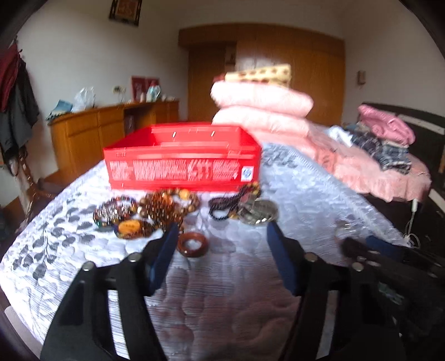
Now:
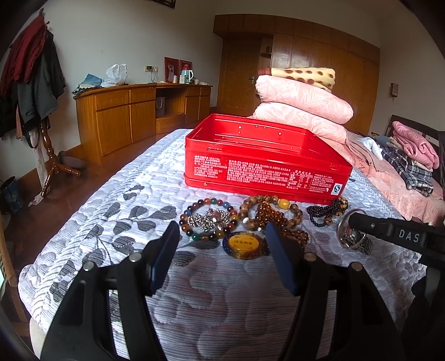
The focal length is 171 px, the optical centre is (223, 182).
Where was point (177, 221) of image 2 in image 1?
[92, 214]
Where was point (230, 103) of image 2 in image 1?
[201, 114]
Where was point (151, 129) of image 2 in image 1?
hidden
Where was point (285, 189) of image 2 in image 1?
[188, 181]
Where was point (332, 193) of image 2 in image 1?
[243, 179]
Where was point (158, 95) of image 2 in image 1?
[127, 115]
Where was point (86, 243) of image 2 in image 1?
[37, 233]
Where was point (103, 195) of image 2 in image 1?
[54, 202]
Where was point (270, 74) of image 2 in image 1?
[224, 79]
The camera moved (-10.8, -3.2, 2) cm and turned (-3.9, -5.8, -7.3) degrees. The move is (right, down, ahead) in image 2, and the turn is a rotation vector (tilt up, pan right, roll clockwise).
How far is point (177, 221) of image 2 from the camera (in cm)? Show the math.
In image 1: (92, 214)
Lens distortion: too large to triangulate
Depth by eye ≈ 17.6 cm
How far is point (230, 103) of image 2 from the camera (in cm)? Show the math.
In image 1: (201, 114)
Lens distortion: too large to triangulate
Depth by eye ≈ 389.3 cm
